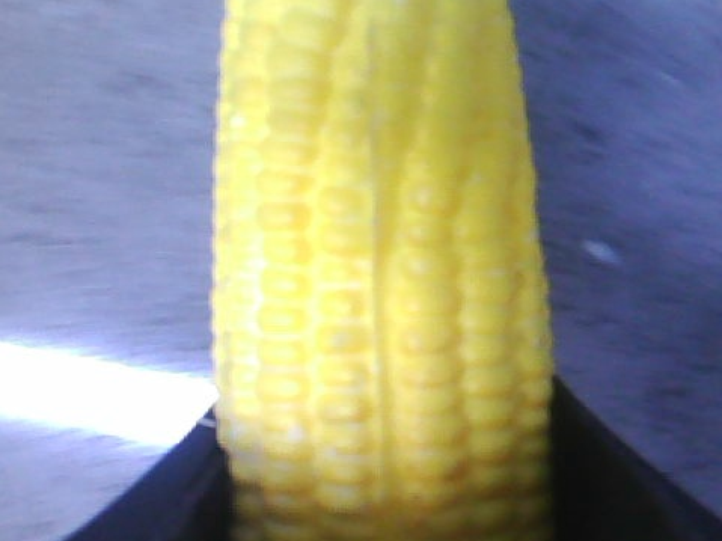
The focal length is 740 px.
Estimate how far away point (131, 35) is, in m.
0.199
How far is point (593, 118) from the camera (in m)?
0.197
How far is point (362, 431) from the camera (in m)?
0.082
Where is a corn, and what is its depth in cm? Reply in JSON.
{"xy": [382, 344], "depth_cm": 8.4}
